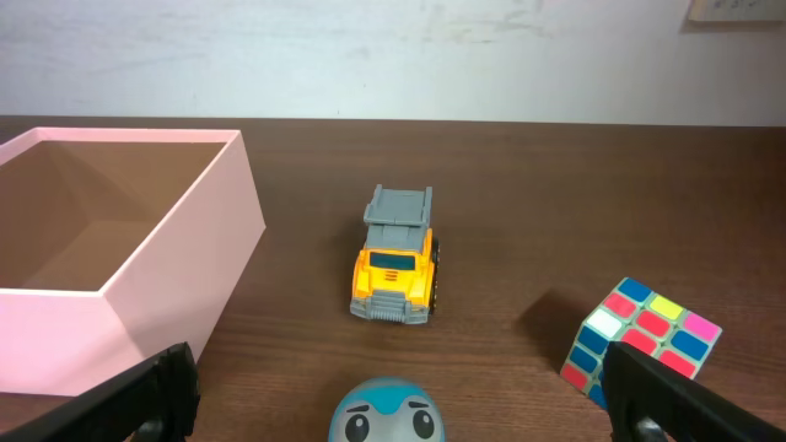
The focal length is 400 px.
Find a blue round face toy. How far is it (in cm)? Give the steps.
Pixel: (387, 414)
Opposite edges: (335, 409), (437, 409)
Size in pixels = 437 - 335 = 102 px
Real size: about 5.1 cm
Distance = focal length * real size / size in pixels = 400 * 5.1 / 102 = 20.0 cm
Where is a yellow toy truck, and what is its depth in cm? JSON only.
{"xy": [396, 264], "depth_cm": 27.6}
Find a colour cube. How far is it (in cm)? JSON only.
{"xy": [645, 338], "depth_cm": 22.0}
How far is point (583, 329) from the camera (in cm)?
23.1
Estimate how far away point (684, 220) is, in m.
0.40
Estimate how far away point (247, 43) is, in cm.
55.7
